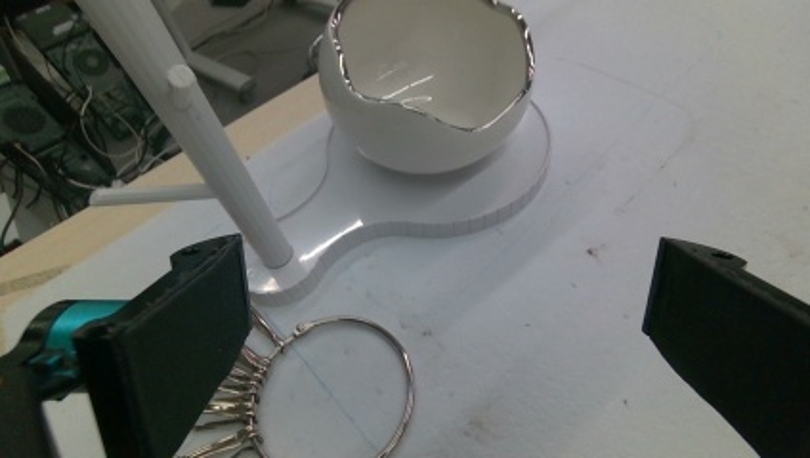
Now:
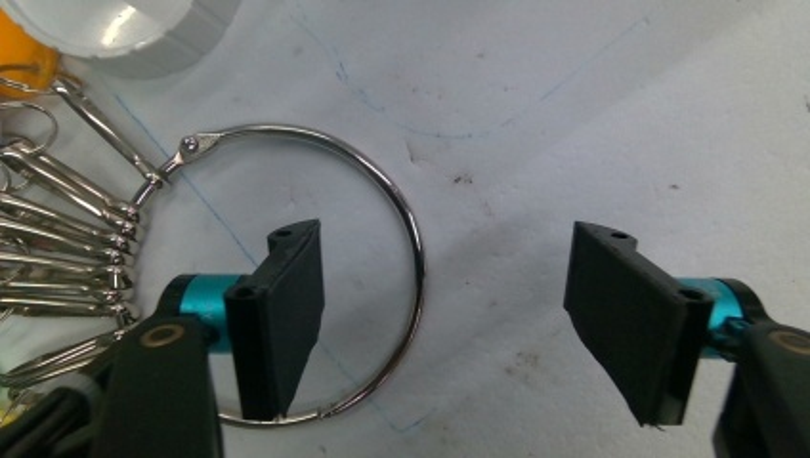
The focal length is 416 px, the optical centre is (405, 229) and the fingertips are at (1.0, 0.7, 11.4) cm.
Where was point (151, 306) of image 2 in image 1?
[265, 418]
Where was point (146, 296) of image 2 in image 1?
[263, 412]
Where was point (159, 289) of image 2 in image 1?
[270, 408]
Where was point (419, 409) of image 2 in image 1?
out of view
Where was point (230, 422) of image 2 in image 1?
out of view
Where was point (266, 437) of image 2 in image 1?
out of view
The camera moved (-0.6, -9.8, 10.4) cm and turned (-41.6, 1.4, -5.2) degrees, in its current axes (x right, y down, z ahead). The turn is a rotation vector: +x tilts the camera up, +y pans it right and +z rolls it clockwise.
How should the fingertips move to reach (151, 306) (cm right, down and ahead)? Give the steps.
Same point in image 1: (265, 418)
Lens distortion: small
With the camera's turn undone = (265, 418) rotated by (41.6, -1.4, 5.2) degrees = (257, 87)
Shift in y = 87 - 306 = -219 px
Pixels from centre = 87 - 229 = -142 px
Depth = (focal length * move down - pixels from centre * move ahead) / shift = (416 * (-9.8) - (-142) * 10.4) / (-219) = (-4076.8 - (-1476.8)) / (-219) = -2600 / (-219) = 11.9 cm
Right of the camera = (x - centre x) * depth / focal length = (151 - 405) * 11.9 / 416 = -7.3 cm
Down from the camera = (y - centre y) * depth / focal length = (306 - 229) * 11.9 / 416 = 2.2 cm
Offset = (right, down, depth) - fingertips = (-7.3, 2.2, 11.9) - (1.0, 0.7, 11.4) = (-8.3, 1.5, 0.5) cm
Between the fingers? no
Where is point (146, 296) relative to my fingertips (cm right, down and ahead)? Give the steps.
Same point in image 1: (263, 412)
Lens distortion: small
With the camera's turn undone = (263, 412) rotated by (41.6, -1.4, 5.2) degrees = (254, 81)
Shift in y = 81 - 296 = -215 px
Pixels from centre = 81 - 229 = -148 px
Depth = (focal length * move down - pixels from centre * move ahead) / shift = (416 * (-9.8) - (-148) * 10.4) / (-215) = (-4076.8 - (-1539.2)) / (-215) = -2537.6 / (-215) = 11.8 cm
Right of the camera = (x - centre x) * depth / focal length = (146 - 405) * 11.8 / 416 = -7.3 cm
Down from the camera = (y - centre y) * depth / focal length = (296 - 229) * 11.8 / 416 = 1.9 cm
Offset = (right, down, depth) - fingertips = (-7.3, 1.9, 11.8) - (1.0, 0.7, 11.4) = (-8.3, 1.2, 0.4) cm
Between the fingers? no
